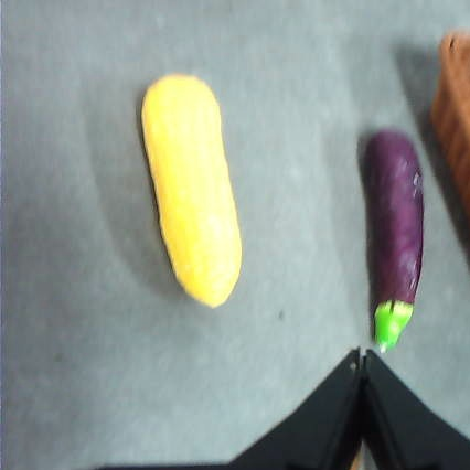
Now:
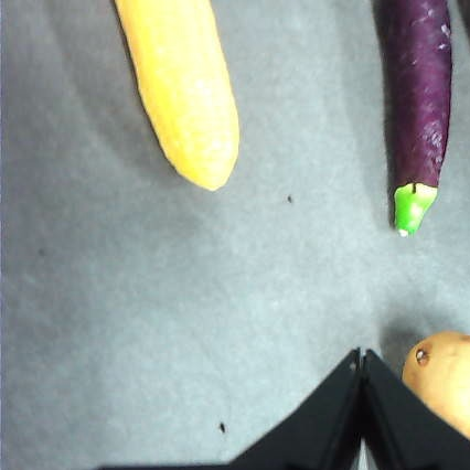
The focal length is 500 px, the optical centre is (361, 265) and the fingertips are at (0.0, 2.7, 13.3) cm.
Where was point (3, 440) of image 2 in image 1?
out of view
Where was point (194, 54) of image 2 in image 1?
[210, 197]
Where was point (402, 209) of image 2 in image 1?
[381, 326]
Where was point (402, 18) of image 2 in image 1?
[381, 171]
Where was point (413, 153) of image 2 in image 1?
[391, 279]
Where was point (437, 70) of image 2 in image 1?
[410, 212]
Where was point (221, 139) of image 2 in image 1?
[225, 264]
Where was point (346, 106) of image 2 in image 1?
[334, 239]
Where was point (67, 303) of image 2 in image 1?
[76, 404]
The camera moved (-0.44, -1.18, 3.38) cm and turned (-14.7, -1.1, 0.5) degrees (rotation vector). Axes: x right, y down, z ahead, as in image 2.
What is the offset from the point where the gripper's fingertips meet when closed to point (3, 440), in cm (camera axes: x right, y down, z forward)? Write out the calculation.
Match in image 1: out of view, so can't triangulate
Estimated depth: about 19.6 cm
Right of the camera = (x - centre x) * depth / focal length = (3 - 361) * 19.6 / 500 = -14.0 cm
Down from the camera = (y - centre y) * depth / focal length = (440 - 265) * 19.6 / 500 = 6.9 cm
From the fingertips = (right, down, depth) - fingertips = (-14.0, 6.9, 19.6) - (0.0, 2.7, 13.3) = (-14.0, 4.2, 6.3) cm
Between the fingers? no
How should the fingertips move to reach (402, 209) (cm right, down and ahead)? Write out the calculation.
Match in image 1: (381, 326)
Lens distortion: small
With the camera's turn undone = (381, 326) rotated by (14.7, 1.1, -0.5) degrees = (391, 197)
Disparity in y = 197 - 209 = -12 px
Pixels from centre = 197 - 265 = -68 px
Depth = (focal length * move down - pixels from centre * move ahead) / disparity = (500 * (-1.18) - (-68) * 3.38) / (-12) = (-590 - (-229.84)) / (-12) = -360.16 / (-12) = 30.0 cm
Right of the camera = (x - centre x) * depth / focal length = (402 - 361) * 30.0 / 500 = 2.5 cm
Down from the camera = (y - centre y) * depth / focal length = (209 - 265) * 30.0 / 500 = -3.4 cm
From the fingertips = (right, down, depth) - fingertips = (2.5, -3.4, 30.0) - (0.0, 2.7, 13.3) = (2.5, -6.1, 16.7) cm
Between the fingers? no
